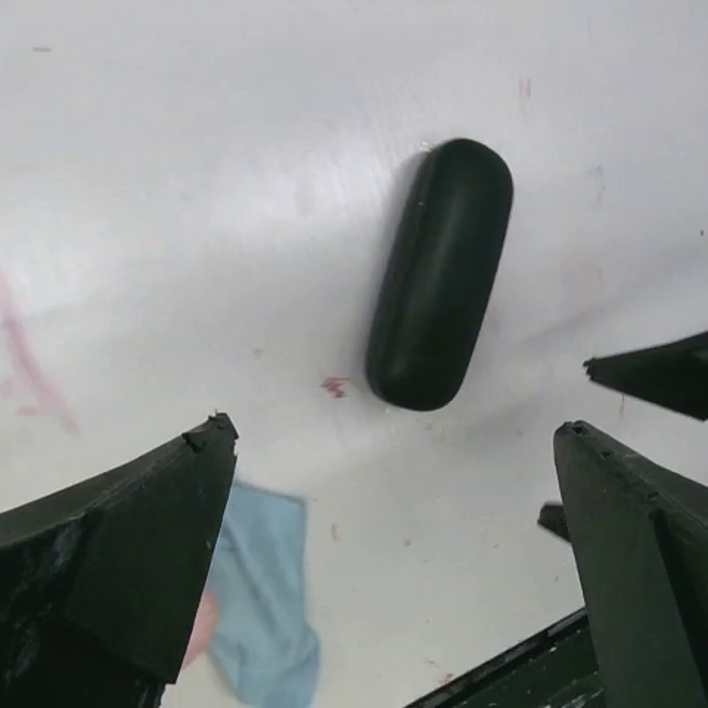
### which way to nudge the arm for the blue cloth at (264, 645), left or right
left

### how far forward along the approach axis is the blue cloth at (264, 645) relative to the finger tips
roughly 0.3 inches

